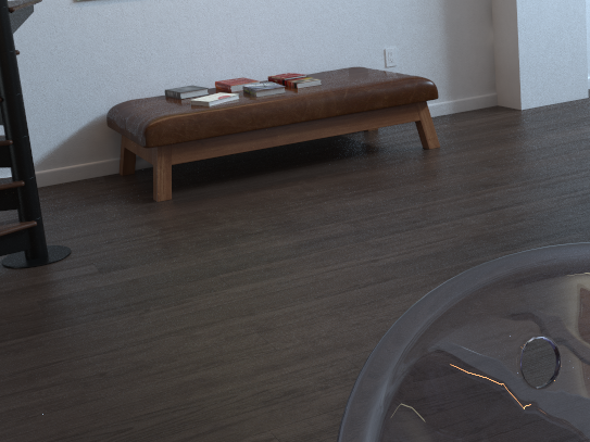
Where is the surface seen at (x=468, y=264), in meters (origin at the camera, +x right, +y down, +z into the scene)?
(0.68, 0.17, 3.75)

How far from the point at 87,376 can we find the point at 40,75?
3.01 metres

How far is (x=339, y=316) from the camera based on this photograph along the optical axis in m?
3.37

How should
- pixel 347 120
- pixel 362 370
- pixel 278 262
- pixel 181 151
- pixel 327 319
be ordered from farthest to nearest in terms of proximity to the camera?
pixel 347 120
pixel 181 151
pixel 278 262
pixel 327 319
pixel 362 370

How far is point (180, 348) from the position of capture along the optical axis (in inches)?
128

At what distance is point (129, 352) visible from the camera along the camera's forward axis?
326 centimetres

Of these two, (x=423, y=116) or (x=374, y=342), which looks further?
(x=423, y=116)

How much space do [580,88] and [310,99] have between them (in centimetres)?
250

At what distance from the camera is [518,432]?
72 centimetres

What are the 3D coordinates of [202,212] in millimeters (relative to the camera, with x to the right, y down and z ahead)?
(-464, -46, 4888)

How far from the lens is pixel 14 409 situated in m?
2.93

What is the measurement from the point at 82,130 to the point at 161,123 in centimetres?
94

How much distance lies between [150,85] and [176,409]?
346 cm

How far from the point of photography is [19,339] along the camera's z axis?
3.48 meters

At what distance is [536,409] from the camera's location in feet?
2.40

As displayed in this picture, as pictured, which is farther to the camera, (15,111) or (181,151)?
(181,151)

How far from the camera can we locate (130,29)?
19.1 ft

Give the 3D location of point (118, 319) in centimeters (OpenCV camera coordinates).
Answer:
(-64, 36, 356)

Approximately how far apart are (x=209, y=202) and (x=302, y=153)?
1.12 m

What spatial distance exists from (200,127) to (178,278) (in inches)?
56.5

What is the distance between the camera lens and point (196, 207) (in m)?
4.99

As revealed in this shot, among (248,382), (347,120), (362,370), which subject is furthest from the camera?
(347,120)

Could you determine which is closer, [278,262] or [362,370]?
[362,370]
